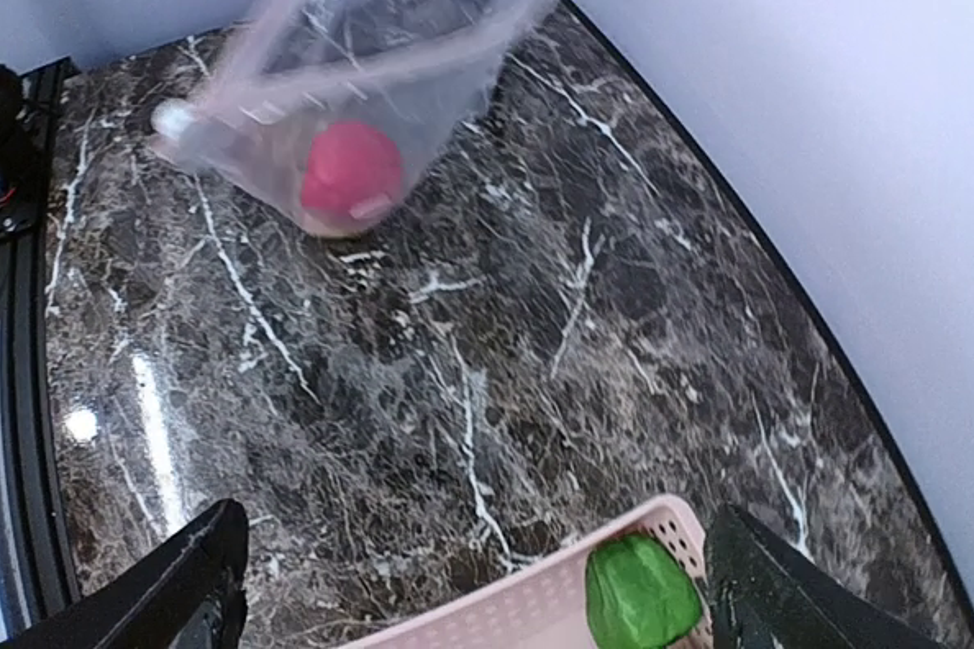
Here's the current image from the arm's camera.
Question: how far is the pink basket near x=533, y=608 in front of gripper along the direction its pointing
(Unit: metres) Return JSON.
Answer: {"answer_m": 0.142}

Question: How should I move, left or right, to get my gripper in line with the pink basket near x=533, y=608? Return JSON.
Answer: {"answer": "right"}

